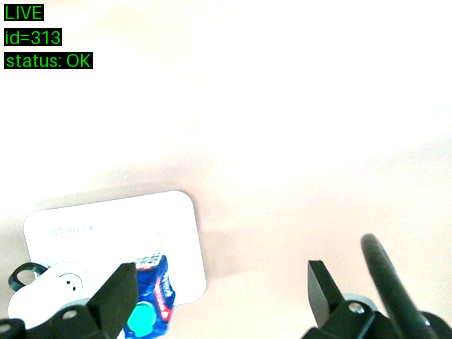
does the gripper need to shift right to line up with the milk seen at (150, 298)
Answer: No
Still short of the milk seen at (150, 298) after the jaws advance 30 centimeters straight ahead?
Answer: No
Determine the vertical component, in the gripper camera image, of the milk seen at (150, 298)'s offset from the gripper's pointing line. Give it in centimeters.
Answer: Down 14.0 centimeters
